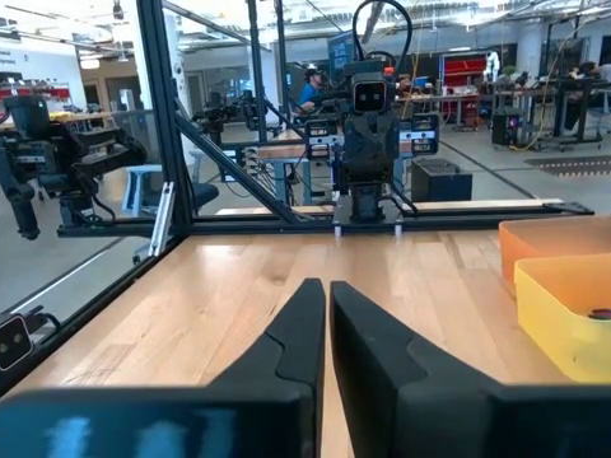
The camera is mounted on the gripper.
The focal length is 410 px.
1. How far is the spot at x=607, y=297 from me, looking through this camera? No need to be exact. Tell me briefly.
The estimated depth of the spot at x=607, y=297 from the camera is 44 centimeters.
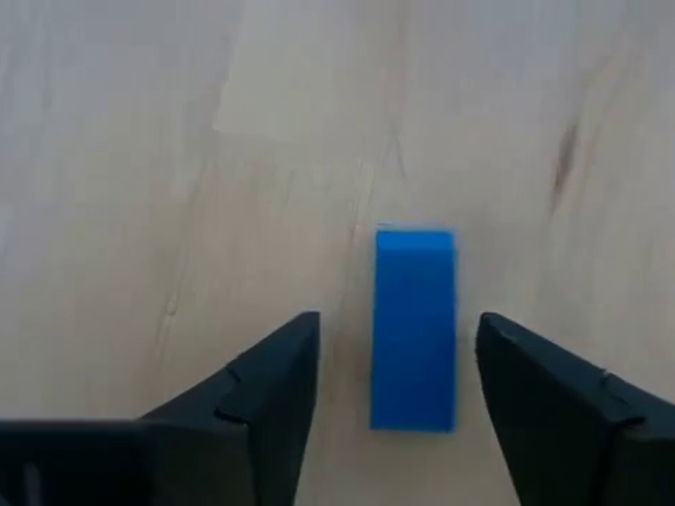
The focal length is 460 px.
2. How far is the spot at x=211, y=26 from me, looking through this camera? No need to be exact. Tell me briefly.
The estimated depth of the spot at x=211, y=26 from the camera is 13 centimeters.
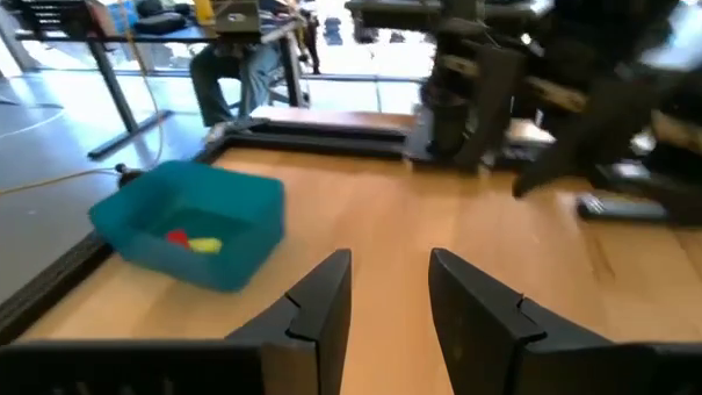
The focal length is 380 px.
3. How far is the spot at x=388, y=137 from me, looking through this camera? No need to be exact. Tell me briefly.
The estimated depth of the spot at x=388, y=137 from the camera is 62 centimeters.
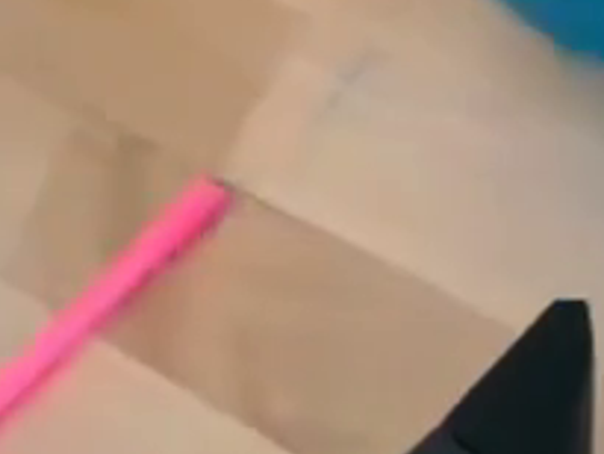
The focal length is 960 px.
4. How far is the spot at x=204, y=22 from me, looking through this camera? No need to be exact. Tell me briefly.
The estimated depth of the spot at x=204, y=22 from the camera is 26 centimeters.
